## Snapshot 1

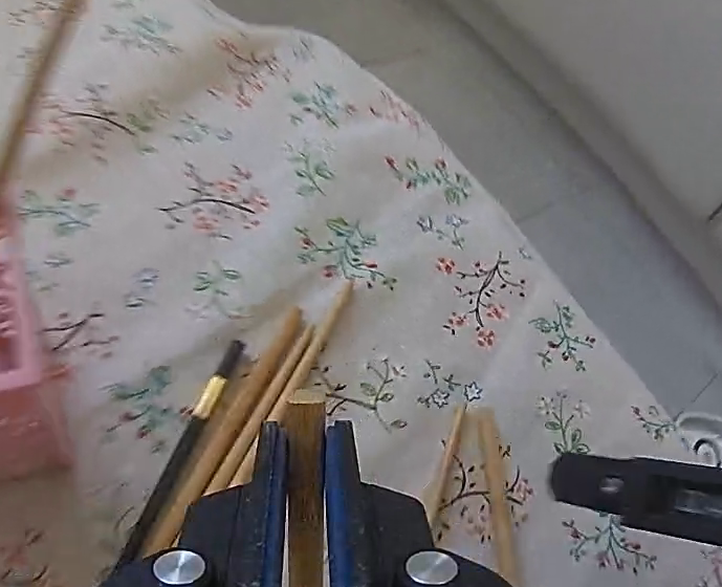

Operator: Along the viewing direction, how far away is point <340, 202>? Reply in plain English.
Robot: 35.0 cm.
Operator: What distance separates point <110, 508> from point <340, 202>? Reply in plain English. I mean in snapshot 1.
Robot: About 19.8 cm.
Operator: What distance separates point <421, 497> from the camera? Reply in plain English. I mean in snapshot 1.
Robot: Point <421, 497> sits about 28.1 cm away.
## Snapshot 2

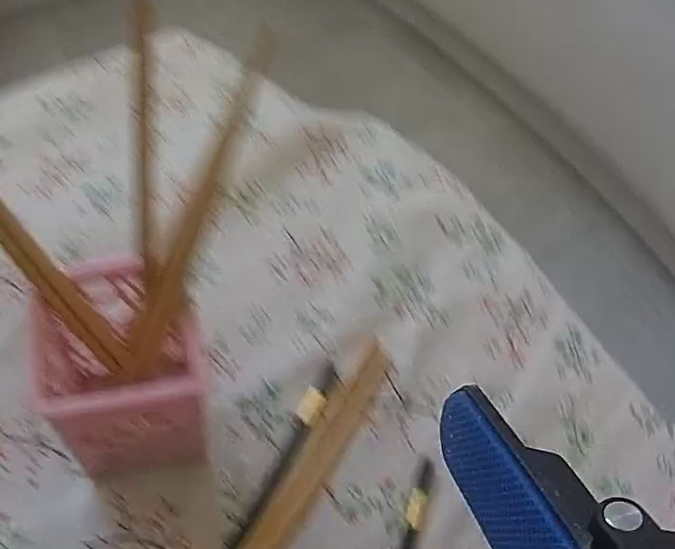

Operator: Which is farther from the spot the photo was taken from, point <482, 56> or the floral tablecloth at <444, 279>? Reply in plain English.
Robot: Point <482, 56> sits farther back.
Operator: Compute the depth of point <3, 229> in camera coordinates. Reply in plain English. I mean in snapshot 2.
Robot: Point <3, 229> sits about 22.1 cm away.
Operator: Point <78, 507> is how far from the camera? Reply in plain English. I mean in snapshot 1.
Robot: I'd say 23.9 cm.
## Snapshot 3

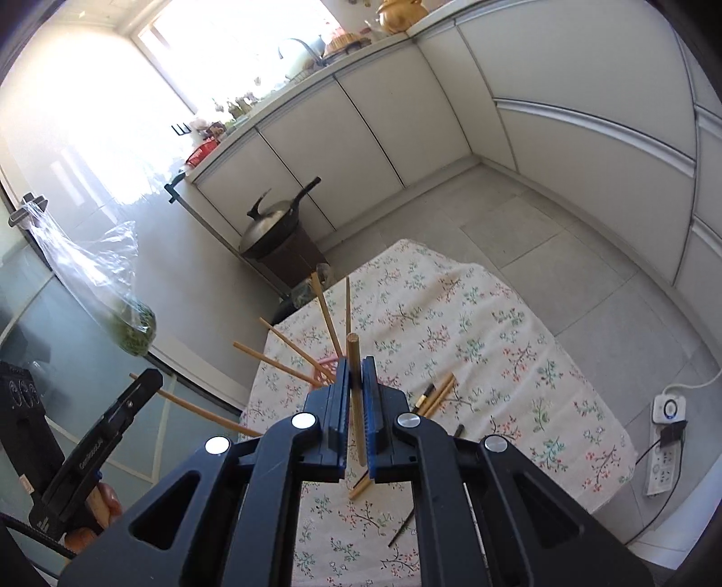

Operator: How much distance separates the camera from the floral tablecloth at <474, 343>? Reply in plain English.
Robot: About 40.2 cm.
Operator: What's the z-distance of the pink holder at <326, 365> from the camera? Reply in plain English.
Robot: About 43.1 cm from the camera.
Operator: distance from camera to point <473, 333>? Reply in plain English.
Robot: 41.1 cm from the camera.
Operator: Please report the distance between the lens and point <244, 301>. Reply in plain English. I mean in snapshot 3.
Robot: I'd estimate 109.3 cm.
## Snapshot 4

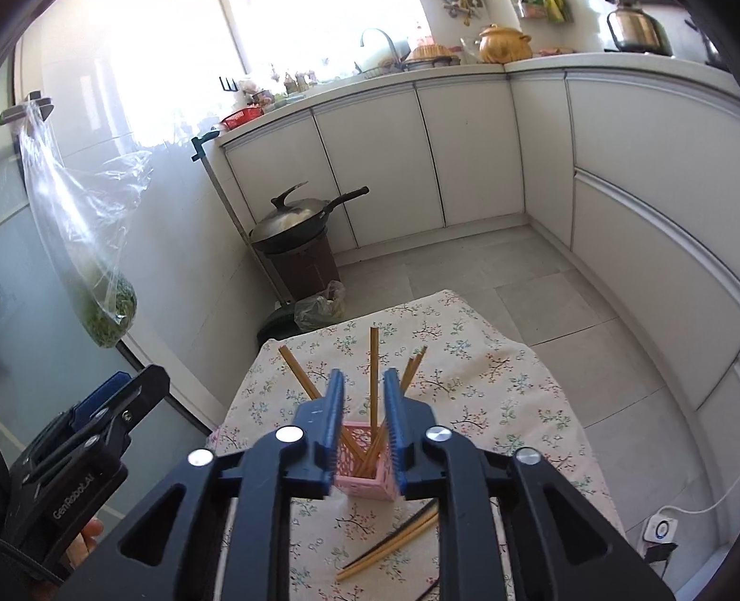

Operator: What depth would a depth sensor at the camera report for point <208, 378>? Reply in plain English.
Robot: Point <208, 378> sits about 70.9 cm away.
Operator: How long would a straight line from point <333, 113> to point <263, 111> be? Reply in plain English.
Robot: Around 62.4 cm, point to point.
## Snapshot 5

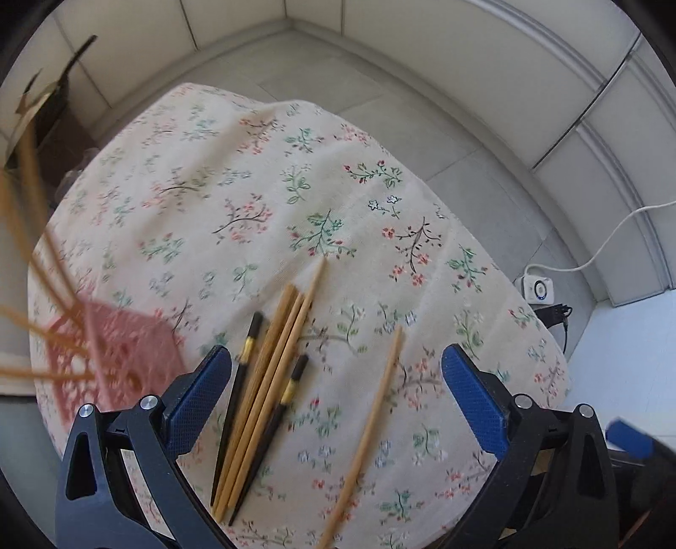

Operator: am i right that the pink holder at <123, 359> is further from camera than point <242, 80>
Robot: no
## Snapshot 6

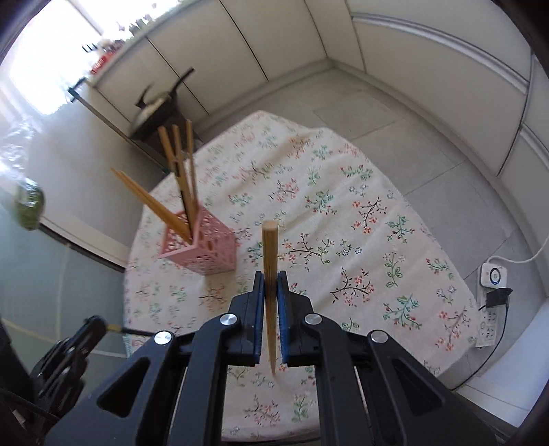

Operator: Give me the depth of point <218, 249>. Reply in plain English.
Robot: Around 30.6 cm.
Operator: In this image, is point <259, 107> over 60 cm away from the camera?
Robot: yes
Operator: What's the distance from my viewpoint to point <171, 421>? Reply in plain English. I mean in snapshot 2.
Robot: Roughly 25.2 cm from the viewpoint.
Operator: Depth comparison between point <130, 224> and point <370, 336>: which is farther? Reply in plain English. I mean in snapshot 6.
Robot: Point <130, 224> lies farther out.
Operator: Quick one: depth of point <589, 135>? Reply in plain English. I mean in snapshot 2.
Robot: It's about 83.4 cm away.
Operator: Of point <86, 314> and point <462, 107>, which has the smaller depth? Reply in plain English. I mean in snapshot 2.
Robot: Pretty sure it's point <86, 314>.
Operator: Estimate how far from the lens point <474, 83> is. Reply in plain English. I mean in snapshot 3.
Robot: I'd estimate 71.1 cm.
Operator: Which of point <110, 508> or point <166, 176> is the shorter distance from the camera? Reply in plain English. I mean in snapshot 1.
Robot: Point <110, 508>, it seems.
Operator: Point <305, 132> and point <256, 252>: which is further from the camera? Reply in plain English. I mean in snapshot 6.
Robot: Farther: point <305, 132>
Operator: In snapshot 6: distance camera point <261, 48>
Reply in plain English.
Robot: Roughly 84.0 cm from the viewpoint.
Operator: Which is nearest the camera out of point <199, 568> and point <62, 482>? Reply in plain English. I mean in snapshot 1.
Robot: Point <199, 568>.
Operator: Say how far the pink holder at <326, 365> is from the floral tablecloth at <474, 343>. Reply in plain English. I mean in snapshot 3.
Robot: Somewhere around 23.6 cm.
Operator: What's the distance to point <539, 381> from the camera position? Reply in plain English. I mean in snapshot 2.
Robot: About 37.1 cm.
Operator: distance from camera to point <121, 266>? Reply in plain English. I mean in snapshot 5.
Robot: It's 19.9 cm away.
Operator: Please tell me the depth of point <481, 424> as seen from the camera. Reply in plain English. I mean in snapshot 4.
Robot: Roughly 37.5 cm from the viewpoint.
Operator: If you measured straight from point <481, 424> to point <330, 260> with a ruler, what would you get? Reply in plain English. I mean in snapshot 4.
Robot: Around 87.6 cm.
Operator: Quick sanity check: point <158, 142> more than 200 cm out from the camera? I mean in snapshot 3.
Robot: no
